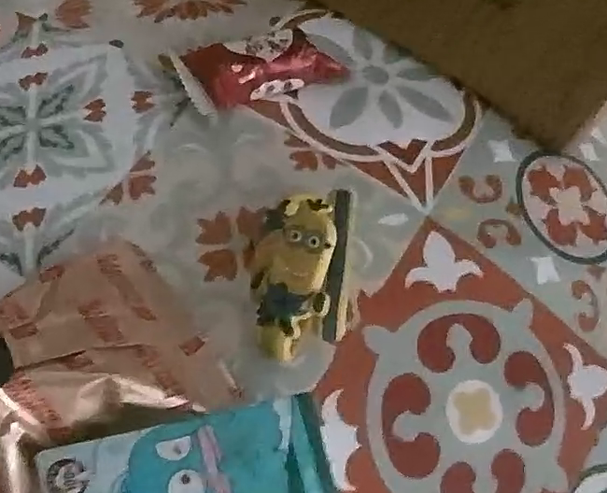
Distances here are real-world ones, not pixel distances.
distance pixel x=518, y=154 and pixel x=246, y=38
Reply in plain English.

The 3D distance between pixel x=518, y=154 and pixel x=246, y=38 comes to 11.4cm.

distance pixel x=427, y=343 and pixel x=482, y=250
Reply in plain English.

The 3D distance between pixel x=427, y=343 and pixel x=482, y=250 comes to 4.3cm.

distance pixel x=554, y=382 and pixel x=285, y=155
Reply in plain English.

The 3D distance between pixel x=554, y=382 and pixel x=285, y=155 comes to 12.1cm.

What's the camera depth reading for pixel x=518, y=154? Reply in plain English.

Relative to the camera, pixel x=518, y=154 sits at a depth of 22.5cm.

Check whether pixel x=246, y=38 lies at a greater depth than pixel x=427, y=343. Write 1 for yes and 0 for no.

1

